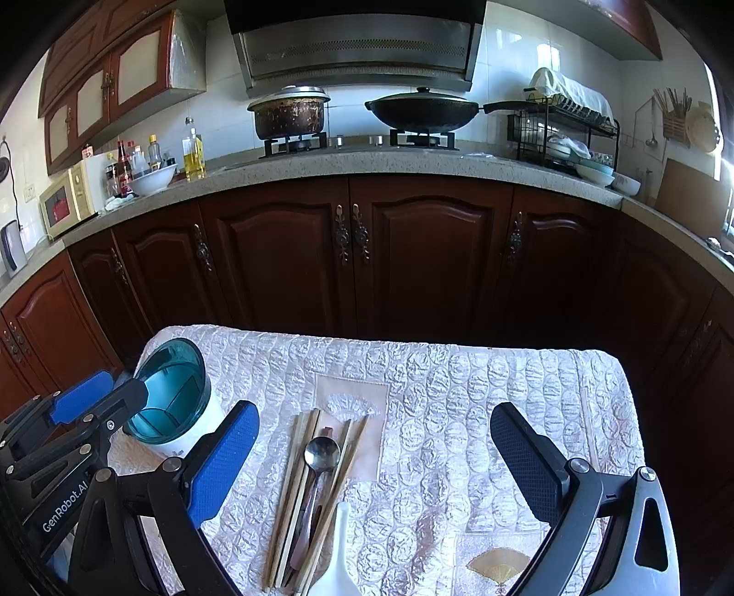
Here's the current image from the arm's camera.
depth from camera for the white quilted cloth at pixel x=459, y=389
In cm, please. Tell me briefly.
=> Around 35.3 centimeters.
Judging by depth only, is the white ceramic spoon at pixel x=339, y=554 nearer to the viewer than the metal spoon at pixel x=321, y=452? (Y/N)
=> Y.
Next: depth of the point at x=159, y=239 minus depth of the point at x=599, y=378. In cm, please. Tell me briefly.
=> About 32.1 centimeters further away.
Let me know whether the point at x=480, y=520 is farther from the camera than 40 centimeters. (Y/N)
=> N.
